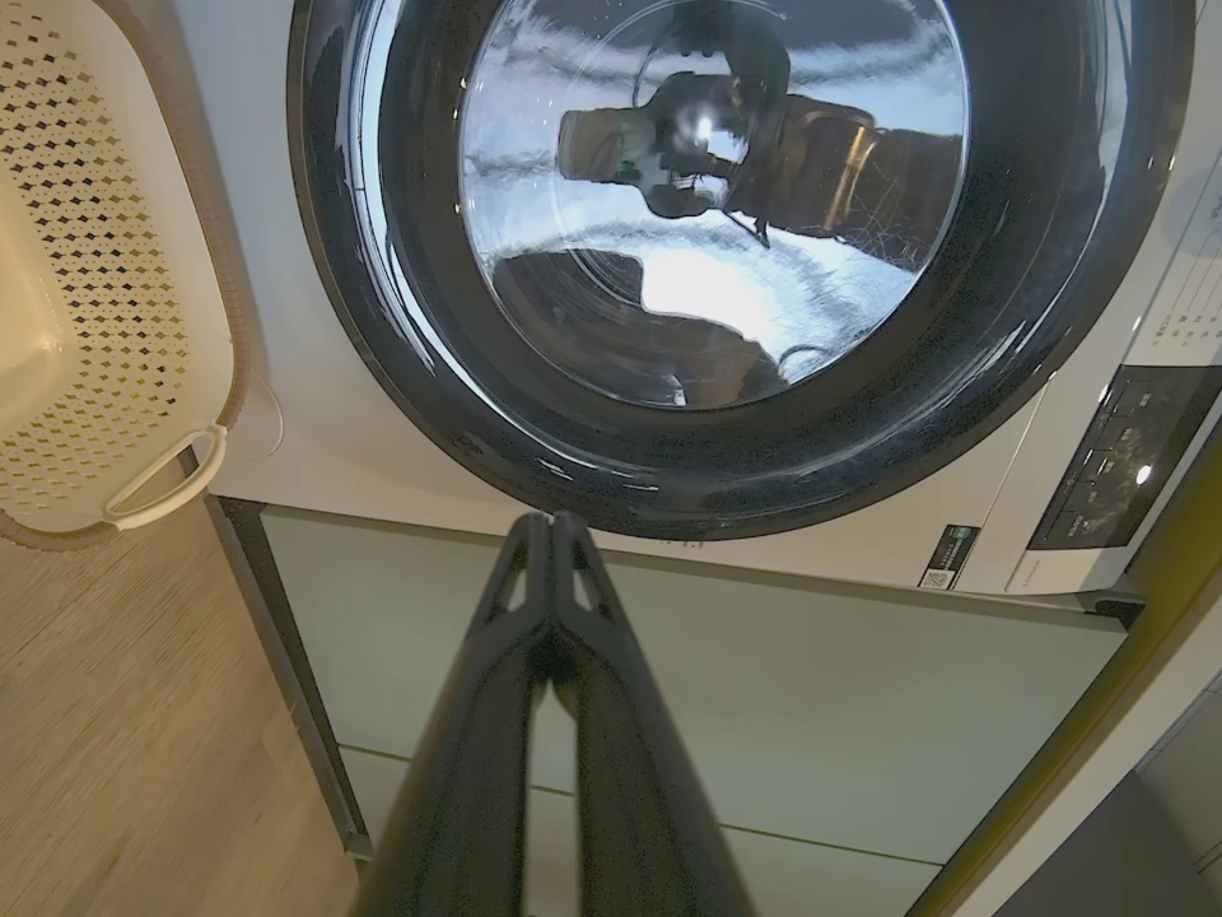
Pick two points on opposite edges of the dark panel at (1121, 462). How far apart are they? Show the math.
Actual size ≈ 14.9 cm
Opposite edges: (1071, 549), (1178, 365)
Size in pixels = sqrt((1178 - 1071)^2 + (549 - 365)^2) = 213 px
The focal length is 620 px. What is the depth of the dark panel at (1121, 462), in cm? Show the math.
Depth = focal length * actual size / size in pixels = 620 * 14.9 / 213 = 43.4 cm
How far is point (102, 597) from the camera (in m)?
0.554
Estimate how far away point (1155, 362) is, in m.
0.378
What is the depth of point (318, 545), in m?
0.641
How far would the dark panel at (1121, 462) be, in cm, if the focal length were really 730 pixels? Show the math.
Depth = focal length * actual size / size in pixels = 730 * 14.9 / 213 = 51.1 cm
